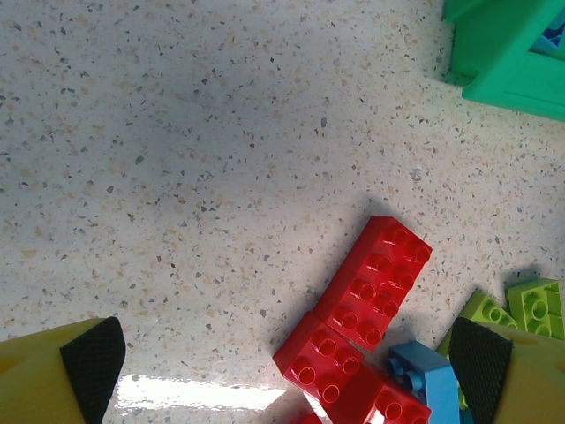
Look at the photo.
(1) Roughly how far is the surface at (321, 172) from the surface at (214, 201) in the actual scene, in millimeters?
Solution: 58 millimeters.
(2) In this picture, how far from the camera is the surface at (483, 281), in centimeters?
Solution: 21.5 centimeters.
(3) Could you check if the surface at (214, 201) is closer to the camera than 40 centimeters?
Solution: Yes.
